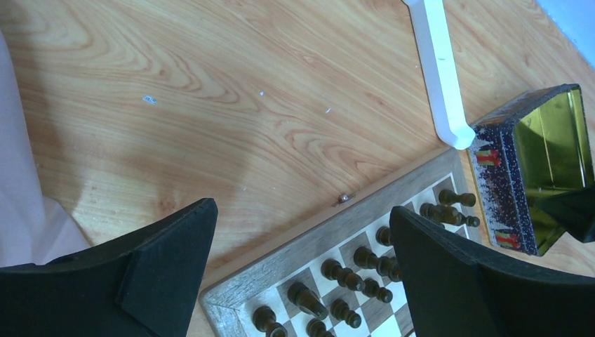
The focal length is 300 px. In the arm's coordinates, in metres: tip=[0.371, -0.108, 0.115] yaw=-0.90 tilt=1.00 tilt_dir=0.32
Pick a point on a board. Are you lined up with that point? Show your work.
Board: at (246, 286)
Where the gripper would land, going straight down: (241, 198)
Error right in the image ≈ 0.000 m
Error up in the image ≈ -0.063 m
Image right, in the arm's axes = (cos(yaw), sin(yaw)) = (cos(-0.90), sin(-0.90)) = (0.622, -0.783)
Image up, in the arm's axes = (-sin(yaw), cos(yaw)) = (0.783, 0.622)
Move = error right * image right + error up * image up = 0.000 * (0.622, -0.783) + (-0.063) * (0.783, 0.622) = (-0.049, -0.039) m
New position = tip + move = (0.371, -0.108) + (-0.049, -0.039) = (0.322, -0.147) m
Length of the move = sqrt((-0.049)^2 + (-0.039)^2) = 0.063 m
Lined up (within 0.02 m)? 0.063 >= 0.02, so no
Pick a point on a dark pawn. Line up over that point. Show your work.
Dark pawn: at (350, 281)
Where the gripper would land, going straight down: (241, 198)
Error right in the image ≈ 0.065 m
Error up in the image ≈ -0.057 m
Image right, in the arm's axes = (cos(yaw), sin(yaw)) = (cos(-0.90), sin(-0.90)) = (0.622, -0.783)
Image up, in the arm's axes = (-sin(yaw), cos(yaw)) = (0.783, 0.622)
Move = error right * image right + error up * image up = 0.065 * (0.622, -0.783) + (-0.057) * (0.783, 0.622) = (-0.004, -0.086) m
New position = tip + move = (0.371, -0.108) + (-0.004, -0.086) = (0.367, -0.194) m
Length of the move = sqrt((-0.004)^2 + (-0.086)^2) = 0.086 m
Lined up before moving (within 0.02 m)? 0.086 >= 0.02, so no
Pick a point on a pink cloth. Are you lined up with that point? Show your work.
Pink cloth: at (25, 248)
Where the gripper would land, going straight down: (241, 198)
Error right in the image ≈ -0.120 m
Error up in the image ≈ -0.022 m
Image right, in the arm's axes = (cos(yaw), sin(yaw)) = (cos(-0.90), sin(-0.90)) = (0.622, -0.783)
Image up, in the arm's axes = (-sin(yaw), cos(yaw)) = (0.783, 0.622)
Move = error right * image right + error up * image up = -0.120 * (0.622, -0.783) + (-0.022) * (0.783, 0.622) = (-0.092, 0.080) m
New position = tip + move = (0.371, -0.108) + (-0.092, 0.080) = (0.279, -0.028) m
Length of the move = sqrt((-0.092)^2 + 0.080^2) = 0.122 m
Lined up (within 0.02 m)? 0.122 >= 0.02, so no
